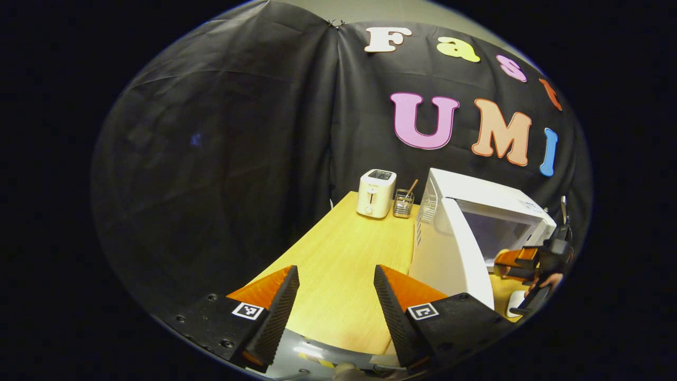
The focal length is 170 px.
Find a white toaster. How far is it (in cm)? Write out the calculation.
Position in the image: (376, 193)
Edge pixels: (358, 190), (391, 196)
Span in pixels = sqrt((391 - 358)**2 + (196 - 190)**2) = 34 px
Actual span ~ 12.9 cm
Distance = focal length * actual span / span in pixels = 170 * 12.9 / 34 = 64.5 cm
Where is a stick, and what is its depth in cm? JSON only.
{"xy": [413, 186], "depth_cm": 72.7}
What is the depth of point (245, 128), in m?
0.44
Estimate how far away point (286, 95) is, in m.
0.54
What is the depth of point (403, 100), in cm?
63.4
